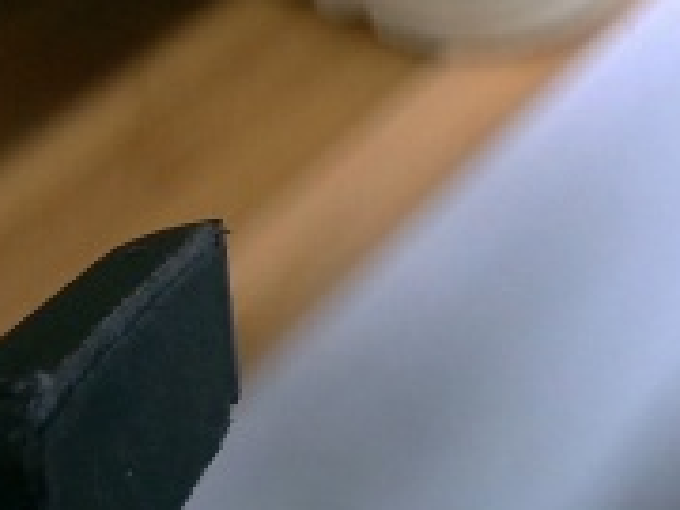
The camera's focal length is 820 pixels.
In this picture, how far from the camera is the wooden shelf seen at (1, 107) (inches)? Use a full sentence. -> The estimated depth of the wooden shelf seen at (1, 107) from the camera is 7.9 in.
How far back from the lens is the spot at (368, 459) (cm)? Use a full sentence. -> The spot at (368, 459) lies at roughly 15.3 cm from the camera.
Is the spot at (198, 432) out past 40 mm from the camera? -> yep
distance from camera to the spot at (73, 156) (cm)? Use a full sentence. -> The estimated depth of the spot at (73, 156) from the camera is 19.0 cm.
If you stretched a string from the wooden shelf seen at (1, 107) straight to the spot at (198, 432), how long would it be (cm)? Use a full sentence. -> The wooden shelf seen at (1, 107) and the spot at (198, 432) are 13.3 cm apart.
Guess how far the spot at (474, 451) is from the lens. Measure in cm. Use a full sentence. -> The range from the camera to the spot at (474, 451) is 14.9 cm.
